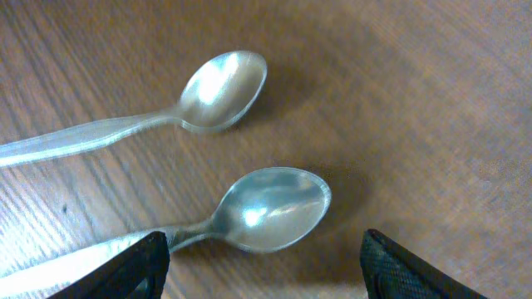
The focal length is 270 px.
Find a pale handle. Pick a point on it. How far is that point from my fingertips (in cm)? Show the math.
Where the fingertips would meet: at (264, 245), depth ≈ 9.5 cm
Pale handle: at (86, 137), depth ≈ 11.1 cm
Forward = object depth − fingertip depth = 11.1 − 9.5 = 1.6 cm
Right of the fingertips ≈ -7.4 cm
Down from the fingertips ≈ -3.9 cm
Total distance = √(forward² + right² + down²) = √(1.6² + (-7.4)² + (-3.9)²) = 8.5 cm
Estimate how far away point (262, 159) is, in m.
0.110
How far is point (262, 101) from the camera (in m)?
0.114
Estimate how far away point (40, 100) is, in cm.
11.3
